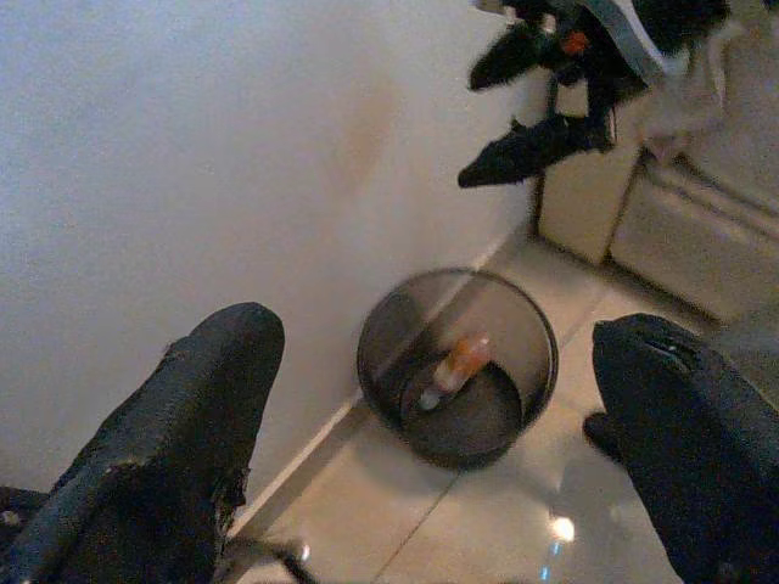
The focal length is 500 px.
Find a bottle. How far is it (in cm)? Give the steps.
Position in the image: (466, 359)
Opposite edges: (419, 405), (487, 336)
Size in the image = sqrt((487 - 419)^2 + (405 - 336)^2) = 97 px
Actual size ≈ 16.3 cm
Depth = focal length * actual size / size in the image = 500 * 16.3 / 97 = 84.0 cm
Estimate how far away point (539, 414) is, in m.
0.67
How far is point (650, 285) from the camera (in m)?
0.90
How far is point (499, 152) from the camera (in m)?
0.26
